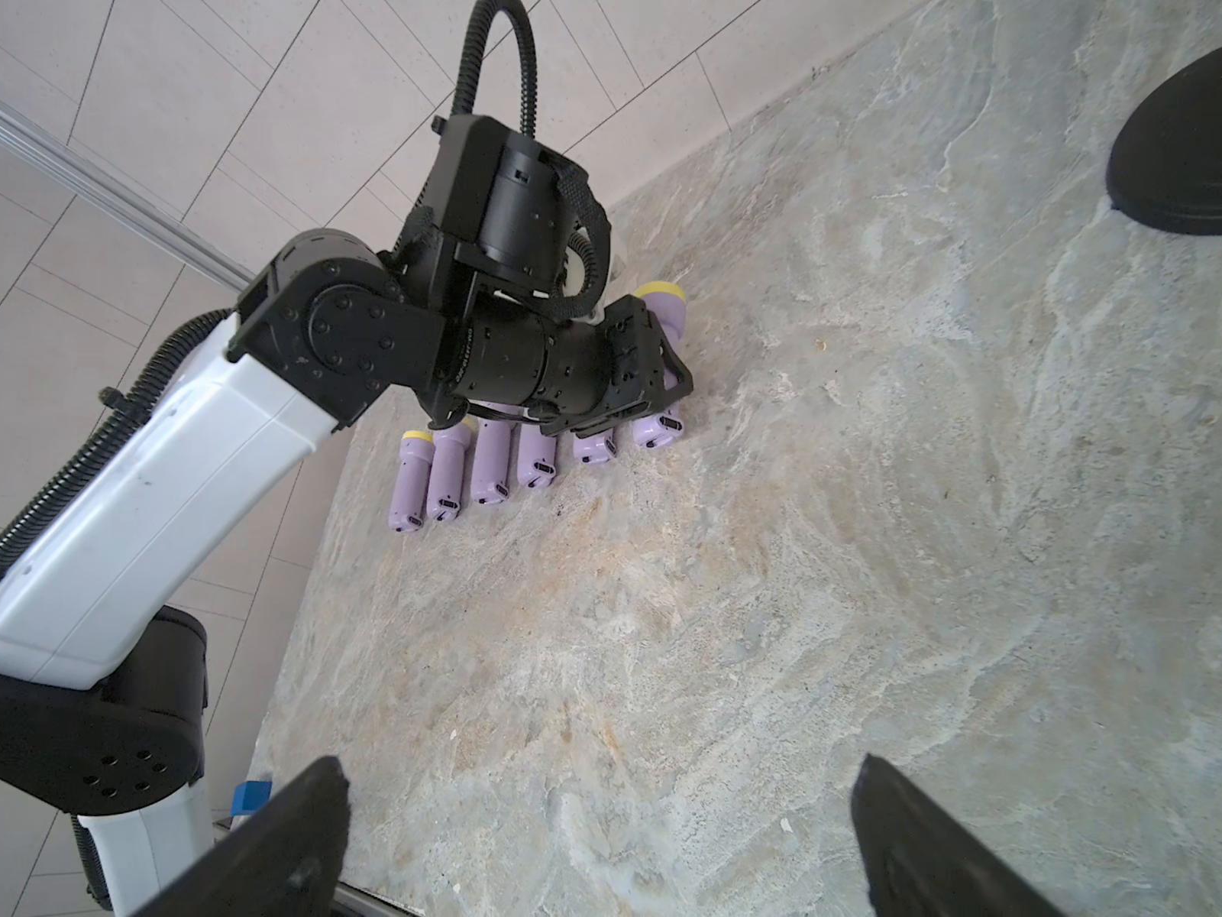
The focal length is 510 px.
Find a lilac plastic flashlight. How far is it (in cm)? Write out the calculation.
Pixel: (408, 498)
Edges: (404, 531), (418, 430)
Apparent size = sqrt((418 - 404)^2 + (531 - 430)^2) = 102 px
Actual size: about 12.0 cm
Distance from the camera = focal length * actual size / apparent size = 510 * 12.0 / 102 = 60.0 cm
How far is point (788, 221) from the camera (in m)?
0.454
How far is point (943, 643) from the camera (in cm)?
27.7
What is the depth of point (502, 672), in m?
0.470
